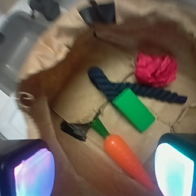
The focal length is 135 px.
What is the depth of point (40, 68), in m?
0.128
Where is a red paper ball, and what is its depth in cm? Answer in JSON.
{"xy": [155, 68], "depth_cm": 17.4}
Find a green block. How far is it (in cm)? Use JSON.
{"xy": [133, 109], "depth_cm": 18.2}
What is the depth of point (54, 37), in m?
0.141
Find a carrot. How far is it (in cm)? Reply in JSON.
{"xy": [126, 157], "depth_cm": 18.0}
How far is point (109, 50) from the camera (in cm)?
23.2
